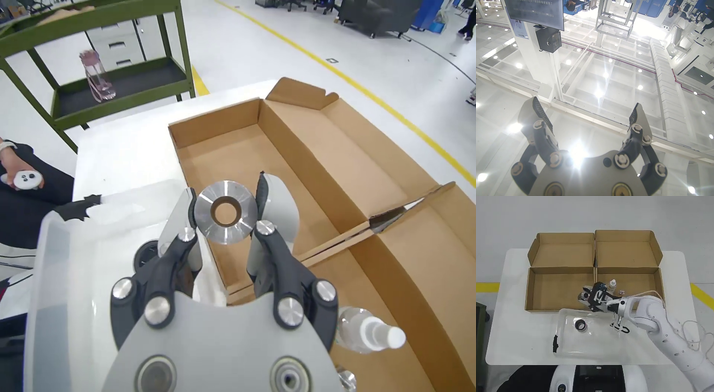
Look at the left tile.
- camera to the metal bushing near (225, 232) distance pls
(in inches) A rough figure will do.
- 4 in, roughly.
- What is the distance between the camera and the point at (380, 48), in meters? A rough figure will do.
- The point at (380, 48) sits about 2.10 m away.
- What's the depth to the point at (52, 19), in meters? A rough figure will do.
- Around 0.52 m.
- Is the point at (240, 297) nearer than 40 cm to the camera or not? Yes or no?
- Yes
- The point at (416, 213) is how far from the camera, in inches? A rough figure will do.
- About 11 in.
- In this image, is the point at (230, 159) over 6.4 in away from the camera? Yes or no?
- Yes
